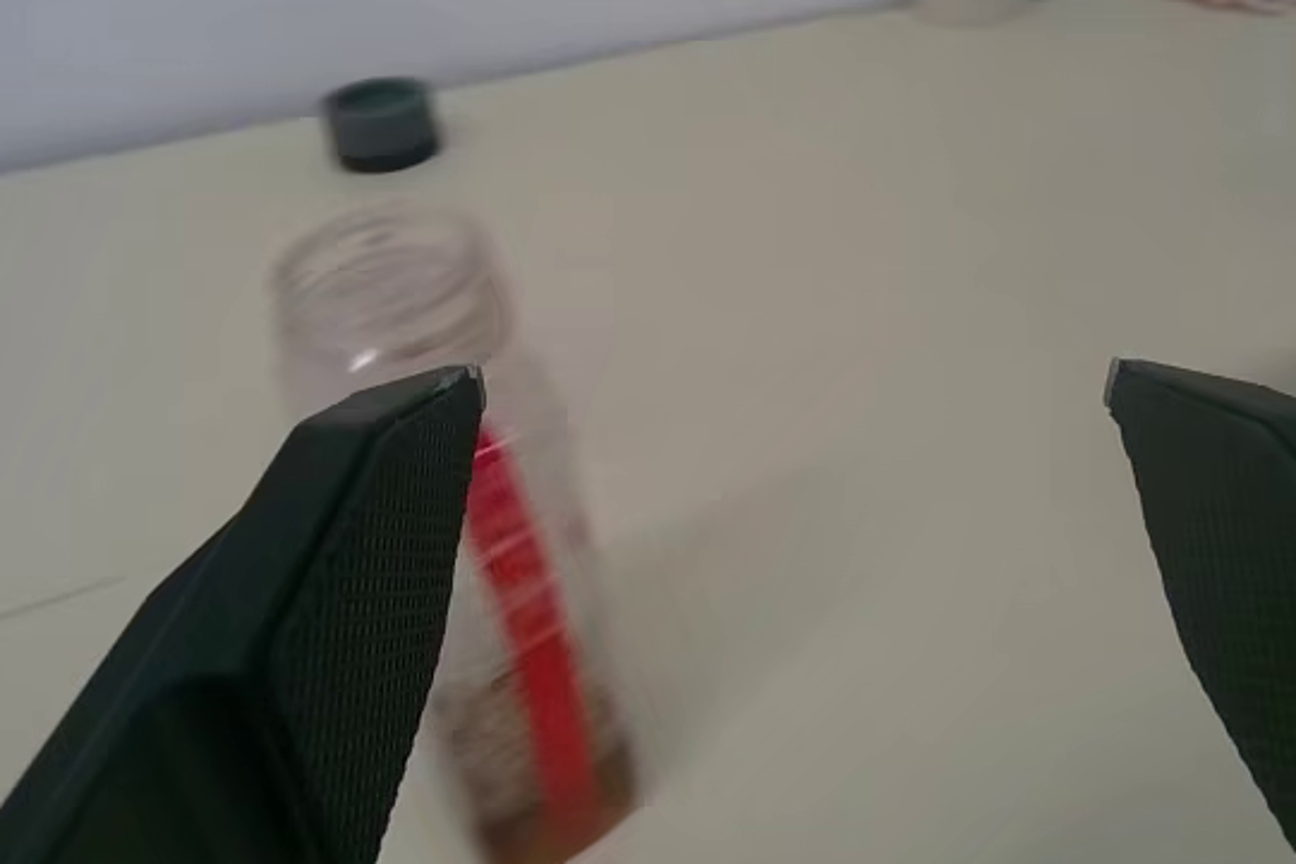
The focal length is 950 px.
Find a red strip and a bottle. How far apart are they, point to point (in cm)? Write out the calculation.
Red strip: pixel (499, 525), depth ≈ 16.2 cm
Bottle: pixel (506, 666), depth ≈ 17.9 cm
Gap across the image ≈ 3.1 cm
Depth gap = 17.9 - 16.2 = 1.7 cm
Straight-line distance = √(gap across the image² + depth gap²) = √(3.1² + 1.7²) = 3.5 cm
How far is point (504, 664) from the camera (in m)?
0.178
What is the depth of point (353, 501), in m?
0.070
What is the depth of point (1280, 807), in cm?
7.2
